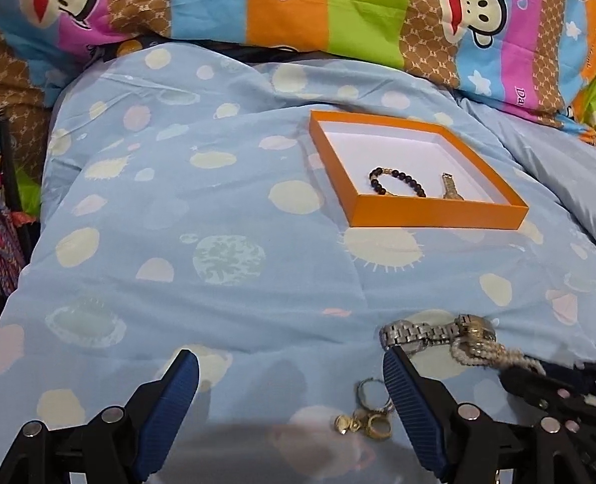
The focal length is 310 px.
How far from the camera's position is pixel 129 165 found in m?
0.32

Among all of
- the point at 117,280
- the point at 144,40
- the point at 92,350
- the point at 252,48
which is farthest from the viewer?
the point at 252,48

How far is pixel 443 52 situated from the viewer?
494mm

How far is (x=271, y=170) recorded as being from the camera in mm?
306

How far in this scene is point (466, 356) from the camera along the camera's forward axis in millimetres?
163

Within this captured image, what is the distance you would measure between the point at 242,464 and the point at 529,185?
18.77 inches

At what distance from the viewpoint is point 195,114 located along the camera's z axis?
44.3cm

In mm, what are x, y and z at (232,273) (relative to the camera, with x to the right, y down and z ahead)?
(-44, 21, 205)

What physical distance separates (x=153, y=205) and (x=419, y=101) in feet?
1.43

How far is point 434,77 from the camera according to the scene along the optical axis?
506 millimetres

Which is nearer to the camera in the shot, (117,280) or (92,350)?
(92,350)

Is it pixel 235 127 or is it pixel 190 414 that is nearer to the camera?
pixel 190 414

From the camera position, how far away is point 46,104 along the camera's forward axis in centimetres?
39.2

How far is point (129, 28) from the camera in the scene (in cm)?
37.9

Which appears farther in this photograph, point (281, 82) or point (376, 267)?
point (281, 82)

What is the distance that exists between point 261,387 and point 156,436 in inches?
3.35

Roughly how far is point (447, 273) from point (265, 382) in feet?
0.52

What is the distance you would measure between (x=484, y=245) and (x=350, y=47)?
1.320 feet

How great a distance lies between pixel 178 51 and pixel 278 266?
0.45 meters

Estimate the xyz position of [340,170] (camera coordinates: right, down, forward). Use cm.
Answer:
(3.8, -6.4, 26.9)

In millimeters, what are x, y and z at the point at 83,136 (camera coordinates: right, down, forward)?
(-349, -183, 399)

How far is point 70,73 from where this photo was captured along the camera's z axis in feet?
1.33

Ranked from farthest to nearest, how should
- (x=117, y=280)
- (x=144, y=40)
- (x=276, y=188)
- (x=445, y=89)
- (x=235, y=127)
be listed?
(x=445, y=89), (x=144, y=40), (x=235, y=127), (x=276, y=188), (x=117, y=280)
